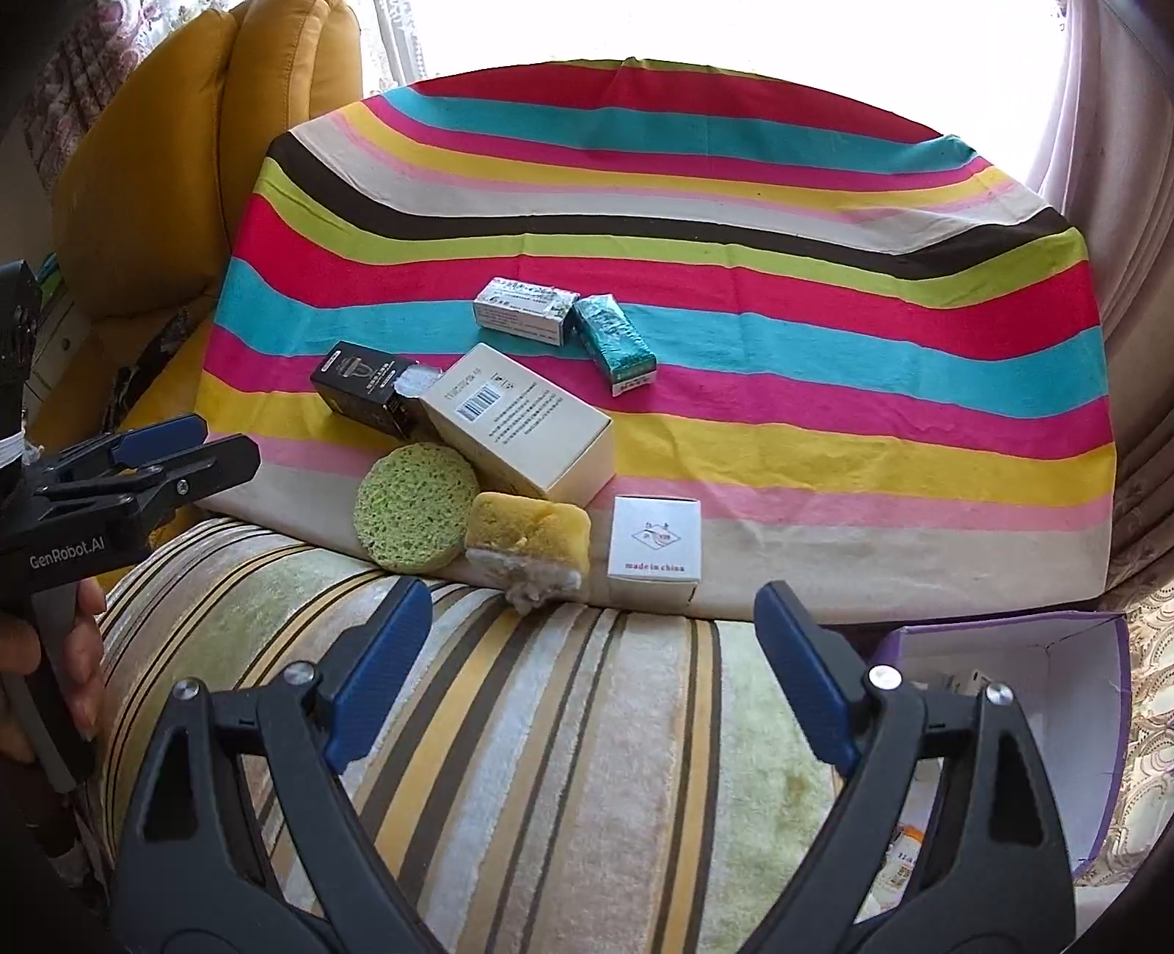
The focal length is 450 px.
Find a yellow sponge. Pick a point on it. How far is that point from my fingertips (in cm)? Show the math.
Where the fingertips would meet: at (597, 581), depth ≈ 12.9 cm
Yellow sponge: at (532, 544), depth ≈ 16.9 cm
Forward = object depth − fingertip depth = 16.9 − 12.9 = 4.0 cm
Right of the fingertips ≈ -2.5 cm
Down from the fingertips ≈ -0.3 cm
Distance = √(forward² + right² + down²) = √(4.0² + (-2.5)² + (-0.3)²) = 4.7 cm
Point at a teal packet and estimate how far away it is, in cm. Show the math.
Position in the image: (617, 349)
Edges: (590, 355), (635, 329)
Apparent size = √((635 − 590)² + (355 − 329)²) = 52 px
Physical size ≈ 3.3 cm
Distance = focal length × physical size / apparent size = 450 × 3.3 / 52 = 28.6 cm
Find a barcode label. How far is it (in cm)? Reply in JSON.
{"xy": [486, 395], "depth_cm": 22.8}
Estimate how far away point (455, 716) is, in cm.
13.0
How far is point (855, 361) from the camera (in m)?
0.299
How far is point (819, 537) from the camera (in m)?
0.229
